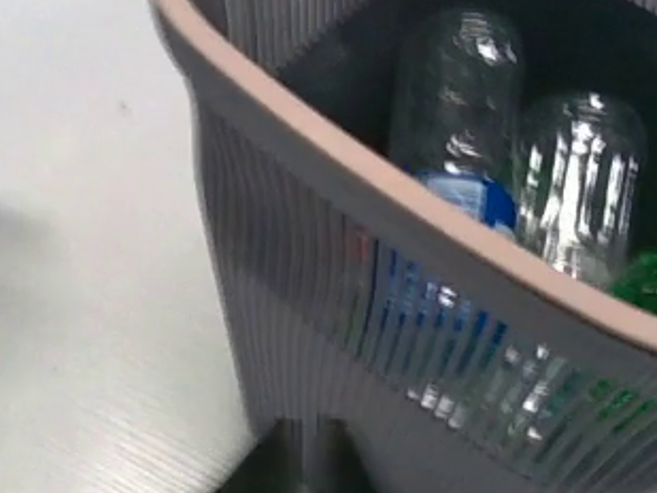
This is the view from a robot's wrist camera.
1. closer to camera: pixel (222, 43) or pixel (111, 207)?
Pixel (222, 43)
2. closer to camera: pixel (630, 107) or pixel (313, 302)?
Pixel (313, 302)
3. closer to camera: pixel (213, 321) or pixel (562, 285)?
Pixel (562, 285)
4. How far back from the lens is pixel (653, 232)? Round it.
43 cm
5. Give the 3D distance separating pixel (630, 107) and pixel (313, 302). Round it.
23 cm
